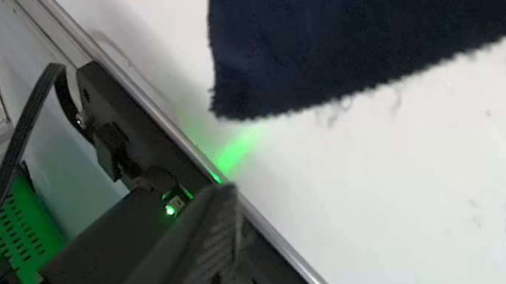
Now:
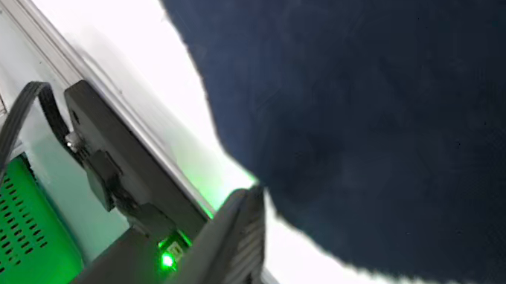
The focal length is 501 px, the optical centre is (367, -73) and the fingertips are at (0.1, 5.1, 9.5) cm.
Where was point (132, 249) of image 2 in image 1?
[138, 202]
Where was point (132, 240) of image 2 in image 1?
[138, 196]
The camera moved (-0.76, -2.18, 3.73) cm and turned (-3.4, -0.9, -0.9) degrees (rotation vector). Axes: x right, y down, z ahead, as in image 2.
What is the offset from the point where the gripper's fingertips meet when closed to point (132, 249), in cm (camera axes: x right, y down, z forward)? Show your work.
Same point in image 1: (138, 202)
Lens distortion: small
With the camera's turn undone = (138, 202) rotated by (3.4, 0.9, 0.9) degrees = (150, 159)
Disparity in y = 159 - 249 = -90 px
Pixels from centre = 159 - (-73) = 232 px
Depth = (focal length · move down - pixels from centre · move ahead) / disparity = (501 · (-2.18) - 232 · 3.73) / (-90) = (-1092.18 - 865.36) / (-90) = -1957.54 / (-90) = 21.8 cm
Right of the camera ≈ -10.3 cm
Down from the camera ≈ 13.1 cm
From the fingertips = (right, down, depth) - fingertips = (-10.3, 13.1, 21.8) - (0.1, 5.1, 9.5) = (-10.4, 8.0, 12.3) cm
If I closed now, would that point be between the fingertips? no
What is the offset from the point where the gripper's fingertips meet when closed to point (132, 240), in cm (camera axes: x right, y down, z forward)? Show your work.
Same point in image 1: (138, 196)
Lens distortion: small
With the camera's turn undone = (138, 196) rotated by (3.4, 0.9, 0.9) degrees = (150, 154)
Disparity in y = 154 - 240 = -86 px
Pixels from centre = 154 - (-73) = 227 px
Depth = (focal length · move down - pixels from centre · move ahead) / disparity = (501 · (-2.18) - 227 · 3.73) / (-86) = (-1092.18 - 846.71) / (-86) = -1938.89 / (-86) = 22.5 cm
Right of the camera ≈ -10.6 cm
Down from the camera ≈ 13.1 cm
From the fingertips = (right, down, depth) - fingertips = (-10.6, 13.1, 22.5) - (0.1, 5.1, 9.5) = (-10.7, 8.0, 13.0) cm
If I closed now, would that point be between the fingertips? no
